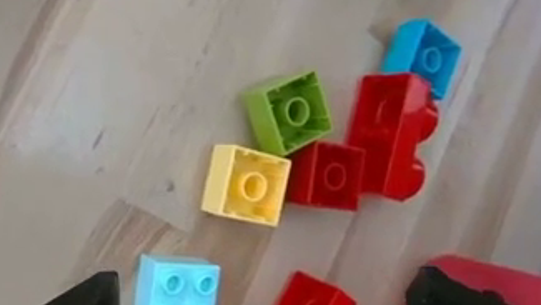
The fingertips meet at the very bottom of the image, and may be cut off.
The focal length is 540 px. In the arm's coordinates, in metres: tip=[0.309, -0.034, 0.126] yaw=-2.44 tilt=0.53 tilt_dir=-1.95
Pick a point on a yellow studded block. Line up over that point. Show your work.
Yellow studded block: pixel (247, 172)
Going straight down, the gripper lands at: (88, 209)
Gap right in the picture ≈ 0.068 m
Gap up in the picture ≈ 0.015 m
Picture right, in the arm's axes = (cos(yaw), sin(yaw)) = (cos(-2.44), sin(-2.44)) = (-0.764, -0.645)
Picture up, in the arm's axes = (-sin(yaw), cos(yaw)) = (0.645, -0.764)
Move = gap right * picture right + gap up * picture up = 0.068 * (-0.764, -0.645) + 0.015 * (0.645, -0.764) = (-0.042, -0.055) m
Target = tip + move = (0.309, -0.034) + (-0.042, -0.055) = (0.267, -0.089) m
Length of the move = sqrt((-0.042)^2 + (-0.055)^2) = 0.069 m
Lined up to begin with (within 0.02 m)? 0.069 >= 0.02, so no
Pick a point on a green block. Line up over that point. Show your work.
Green block: pixel (287, 109)
Going straight down, the gripper lands at: (88, 209)
Gap right in the picture ≈ 0.086 m
Gap up in the picture ≈ 0.043 m
Picture right, in the arm's axes = (cos(yaw), sin(yaw)) = (cos(-2.44), sin(-2.44)) = (-0.764, -0.645)
Picture up, in the arm's axes = (-sin(yaw), cos(yaw)) = (0.645, -0.764)
Move = gap right * picture right + gap up * picture up = 0.086 * (-0.764, -0.645) + 0.043 * (0.645, -0.764) = (-0.038, -0.088) m
Target = tip + move = (0.309, -0.034) + (-0.038, -0.088) = (0.271, -0.122) m
Length of the move = sqrt((-0.038)^2 + (-0.088)^2) = 0.096 m
Lined up to begin with (within 0.02 m)? 0.096 >= 0.02, so no
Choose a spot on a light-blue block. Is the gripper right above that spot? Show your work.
Light-blue block: pixel (177, 290)
Going straight down, the gripper lands at: (88, 209)
Gap right in the picture ≈ 0.032 m
Gap up in the picture ≈ -0.035 m
Picture right, in the arm's axes = (cos(yaw), sin(yaw)) = (cos(-2.44), sin(-2.44)) = (-0.764, -0.645)
Picture up, in the arm's axes = (-sin(yaw), cos(yaw)) = (0.645, -0.764)
Move = gap right * picture right + gap up * picture up = 0.032 * (-0.764, -0.645) + (-0.035) * (0.645, -0.764) = (-0.047, 0.006) m
Target = tip + move = (0.309, -0.034) + (-0.047, 0.006) = (0.262, -0.028) m
Length of the move = sqrt((-0.047)^2 + 0.006^2) = 0.047 m
Lined up (within 0.02 m)? 0.047 >= 0.02, so no
